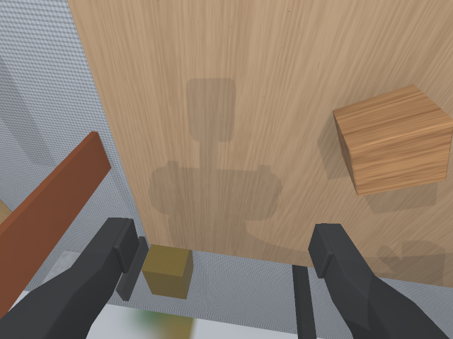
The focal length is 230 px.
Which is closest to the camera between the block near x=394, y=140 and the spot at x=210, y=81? the block near x=394, y=140
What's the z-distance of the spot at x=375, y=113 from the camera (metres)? approx. 0.17 metres
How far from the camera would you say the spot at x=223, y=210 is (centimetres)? approx. 32 centimetres
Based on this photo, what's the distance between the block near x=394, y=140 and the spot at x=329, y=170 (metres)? approx. 0.10 metres
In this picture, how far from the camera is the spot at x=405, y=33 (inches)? approx. 6 inches
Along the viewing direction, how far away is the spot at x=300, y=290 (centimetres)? approx. 145 centimetres
